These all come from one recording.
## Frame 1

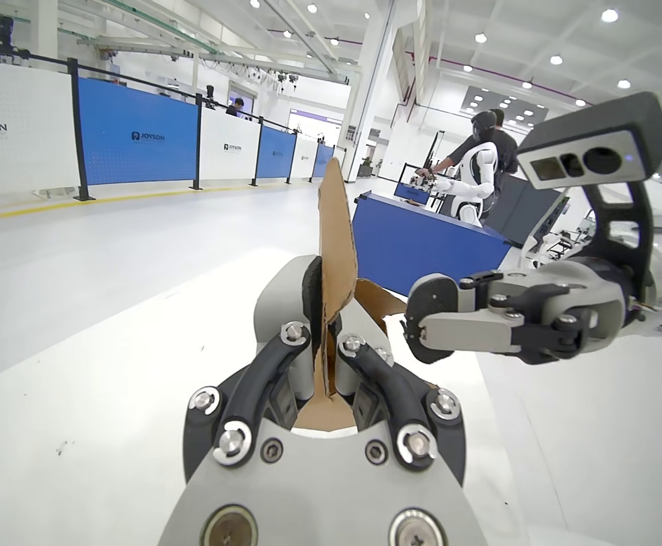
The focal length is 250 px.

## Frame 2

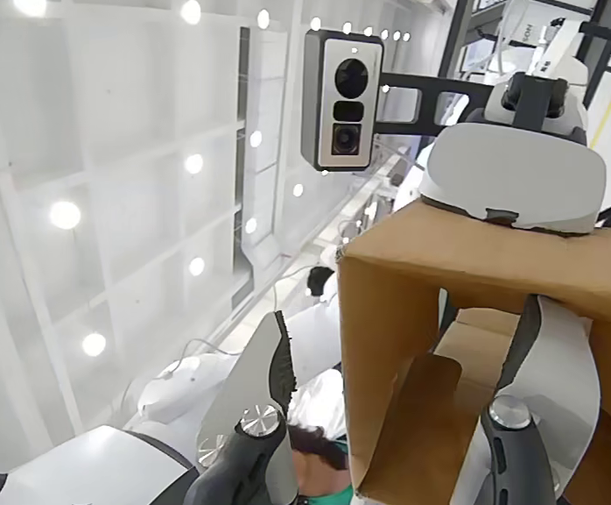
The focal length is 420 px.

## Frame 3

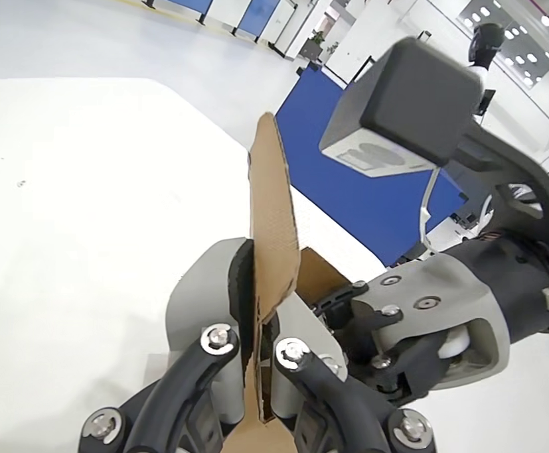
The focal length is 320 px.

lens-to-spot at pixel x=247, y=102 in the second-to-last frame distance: 5.05 m
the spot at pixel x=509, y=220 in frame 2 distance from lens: 0.13 m
